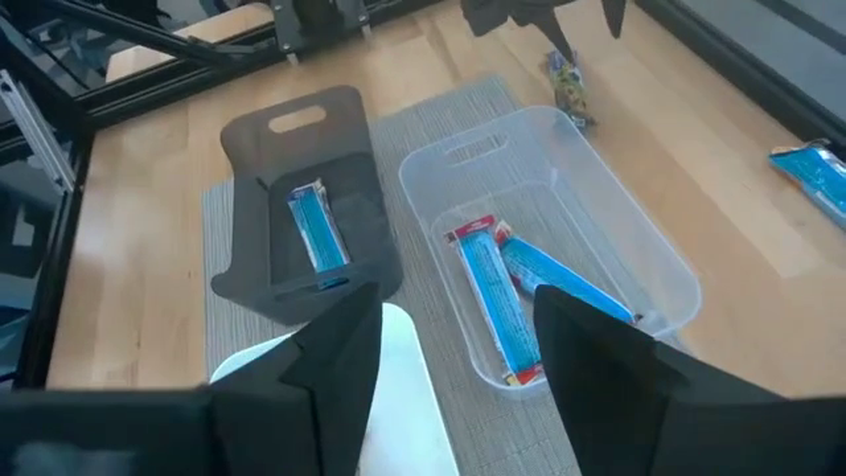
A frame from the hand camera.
L/R of the black tray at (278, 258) w.r.t. gripper: left
forward distance from the jaw tips along the gripper's pointing direction to the black tray: 28.2 centimetres
